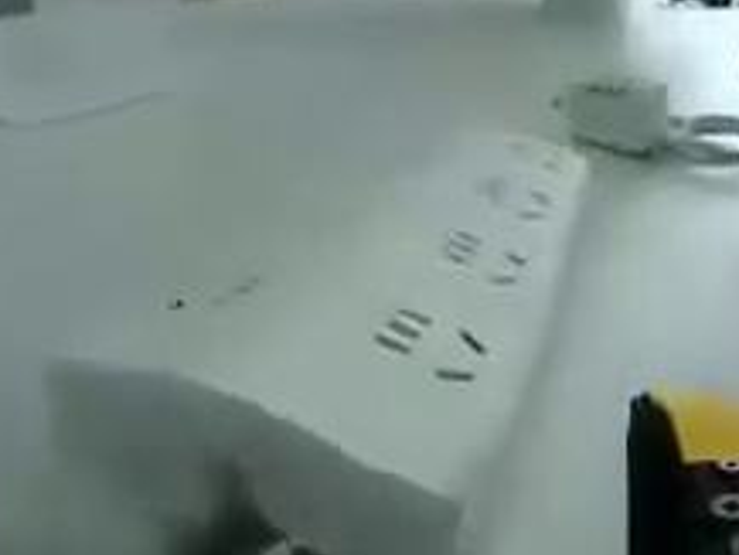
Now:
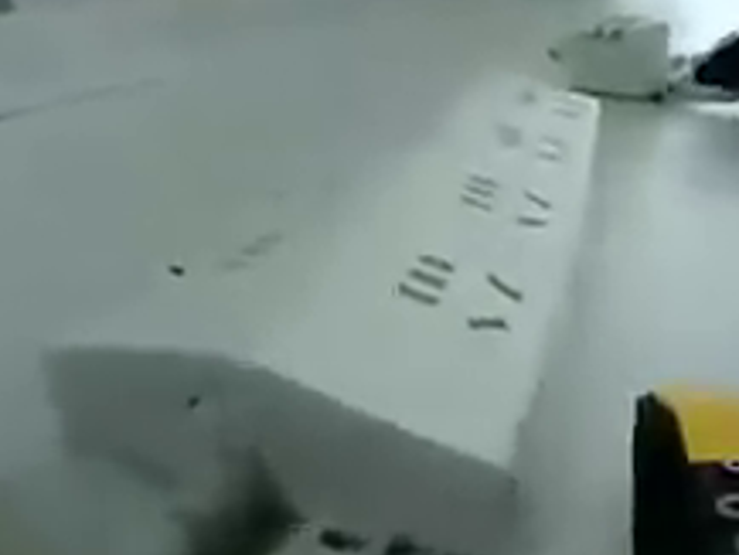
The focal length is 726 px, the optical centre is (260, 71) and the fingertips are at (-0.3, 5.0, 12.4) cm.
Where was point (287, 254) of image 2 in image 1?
[275, 295]
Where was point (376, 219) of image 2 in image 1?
[360, 267]
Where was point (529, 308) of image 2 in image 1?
[497, 362]
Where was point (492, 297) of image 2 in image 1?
[461, 351]
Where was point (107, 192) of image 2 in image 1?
[113, 211]
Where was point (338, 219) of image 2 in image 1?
[326, 264]
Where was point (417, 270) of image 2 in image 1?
[394, 321]
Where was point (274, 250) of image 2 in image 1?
[263, 290]
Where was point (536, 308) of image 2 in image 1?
[504, 362]
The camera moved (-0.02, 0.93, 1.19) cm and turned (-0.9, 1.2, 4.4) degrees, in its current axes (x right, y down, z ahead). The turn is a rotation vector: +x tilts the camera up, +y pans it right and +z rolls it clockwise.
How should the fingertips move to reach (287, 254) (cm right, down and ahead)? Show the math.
Same point in image 1: (275, 295)
Lens distortion: too large to triangulate
Depth ≈ 14.4 cm
Right of the camera = (x - centre x) × depth / focal length = (287 - 260) × 14.4 / 726 = 0.5 cm
Down from the camera = (y - centre y) × depth / focal length = (254 - 71) × 14.4 / 726 = 3.6 cm
From the fingertips = (right, down, depth) - fingertips = (0.5, 3.6, 14.4) - (-0.3, 5.0, 12.4) = (0.8, -1.4, 2.0) cm
Would the fingertips close on that exact spot? no
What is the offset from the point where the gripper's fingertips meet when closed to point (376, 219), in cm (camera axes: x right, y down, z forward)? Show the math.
Same point in image 1: (360, 267)
Lens distortion: too large to triangulate
Depth ≈ 15.6 cm
Right of the camera ≈ 2.6 cm
Down from the camera ≈ 3.3 cm
From the fingertips = (right, down, depth) - fingertips = (2.6, 3.3, 15.6) - (-0.3, 5.0, 12.4) = (2.9, -1.7, 3.2) cm
Would the fingertips close on that exact spot? no
